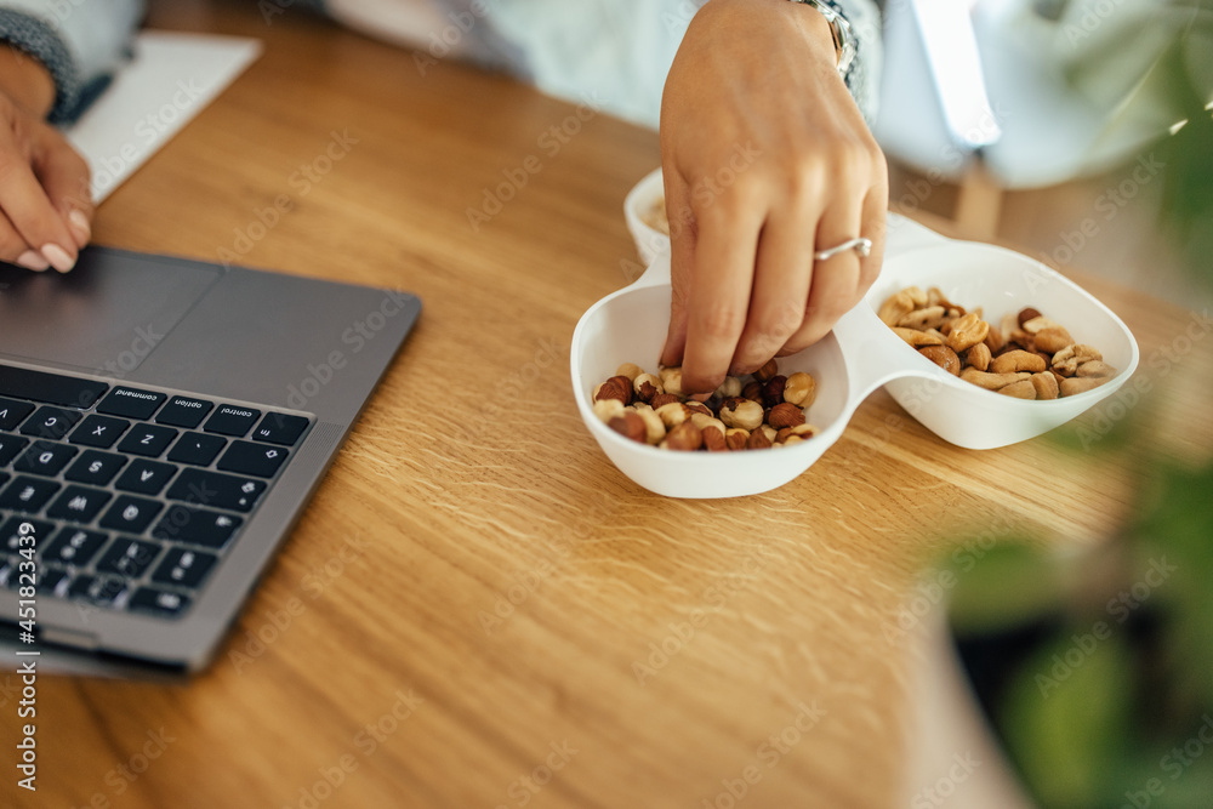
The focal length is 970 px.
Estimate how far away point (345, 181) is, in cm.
49.6
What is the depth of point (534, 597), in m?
0.317
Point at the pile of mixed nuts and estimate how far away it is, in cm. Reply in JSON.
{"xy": [995, 347], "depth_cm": 37.0}
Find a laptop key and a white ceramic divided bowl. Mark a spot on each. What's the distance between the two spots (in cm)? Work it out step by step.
Laptop key: pixel (216, 490), depth ~ 32.6 cm
White ceramic divided bowl: pixel (856, 365), depth ~ 33.7 cm
Difference in the image plane ~ 22.3 cm
Depth difference = 33.7 - 32.6 = 1.1 cm
Distance = sqrt(difference in the image plane**2 + depth difference**2) = sqrt(22.3**2 + 1.1**2) = 22.3 cm
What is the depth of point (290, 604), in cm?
31.5
